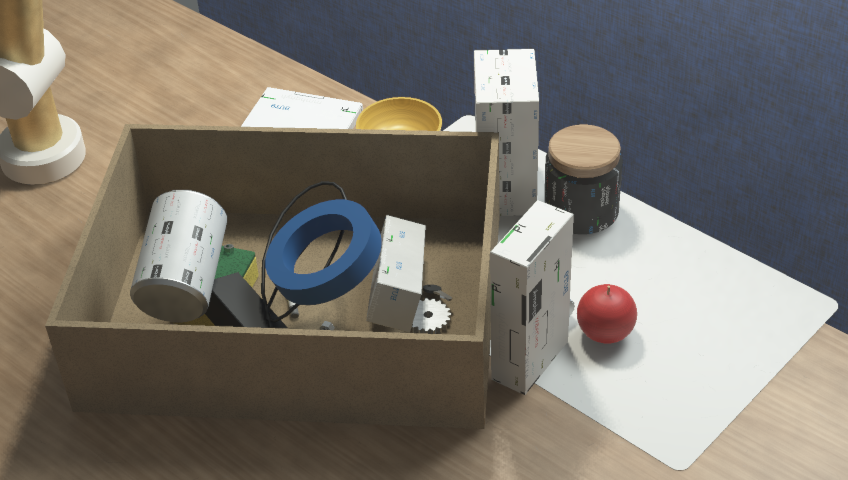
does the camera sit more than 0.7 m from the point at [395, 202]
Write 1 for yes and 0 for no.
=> 1
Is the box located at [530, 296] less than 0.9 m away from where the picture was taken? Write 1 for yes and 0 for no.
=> 0
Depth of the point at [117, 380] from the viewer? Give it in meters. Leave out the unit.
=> 1.32
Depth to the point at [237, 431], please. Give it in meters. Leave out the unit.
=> 1.33
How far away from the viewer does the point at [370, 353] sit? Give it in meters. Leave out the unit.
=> 1.26
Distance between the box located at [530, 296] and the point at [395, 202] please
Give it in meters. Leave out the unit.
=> 0.31
